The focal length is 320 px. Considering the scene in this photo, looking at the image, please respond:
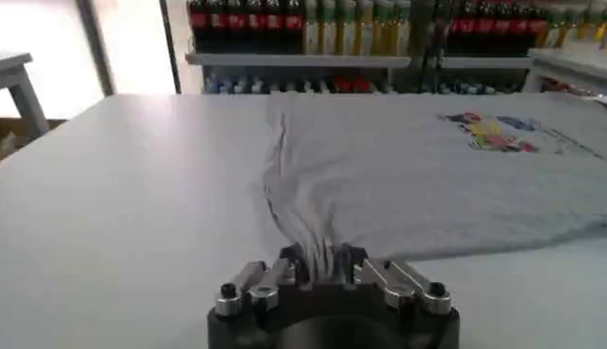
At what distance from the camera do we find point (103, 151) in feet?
1.197

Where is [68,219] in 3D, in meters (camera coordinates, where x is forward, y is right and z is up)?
(0.257, -0.193, -0.037)

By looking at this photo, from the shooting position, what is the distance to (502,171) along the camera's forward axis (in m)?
0.345

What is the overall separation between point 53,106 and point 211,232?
2321mm

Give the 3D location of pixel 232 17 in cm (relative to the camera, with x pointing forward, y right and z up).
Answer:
(118.1, -26.4, 58.5)

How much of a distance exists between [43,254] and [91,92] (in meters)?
2.109

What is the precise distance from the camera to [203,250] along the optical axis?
23.2 centimetres

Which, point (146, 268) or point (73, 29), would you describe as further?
point (73, 29)

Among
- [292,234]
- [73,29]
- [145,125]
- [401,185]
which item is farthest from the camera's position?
[73,29]

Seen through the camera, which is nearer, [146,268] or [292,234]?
[146,268]

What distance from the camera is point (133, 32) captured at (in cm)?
177.9

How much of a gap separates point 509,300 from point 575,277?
0.200 ft

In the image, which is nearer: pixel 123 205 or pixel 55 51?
pixel 123 205

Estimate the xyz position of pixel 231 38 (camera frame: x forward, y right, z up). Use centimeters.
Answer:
(122.0, -27.7, 52.4)

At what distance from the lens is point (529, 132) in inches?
17.53

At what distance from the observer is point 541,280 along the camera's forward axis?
0.213 m

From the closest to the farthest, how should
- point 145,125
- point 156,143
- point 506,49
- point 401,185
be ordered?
point 401,185, point 156,143, point 145,125, point 506,49

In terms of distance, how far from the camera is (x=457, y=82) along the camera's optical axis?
1454 millimetres

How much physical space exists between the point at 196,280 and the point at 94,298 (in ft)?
0.199

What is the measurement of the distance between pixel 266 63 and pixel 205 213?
108.8cm

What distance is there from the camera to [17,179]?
1.009 feet

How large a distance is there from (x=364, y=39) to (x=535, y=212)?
44.37 inches

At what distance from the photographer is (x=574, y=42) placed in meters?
1.053
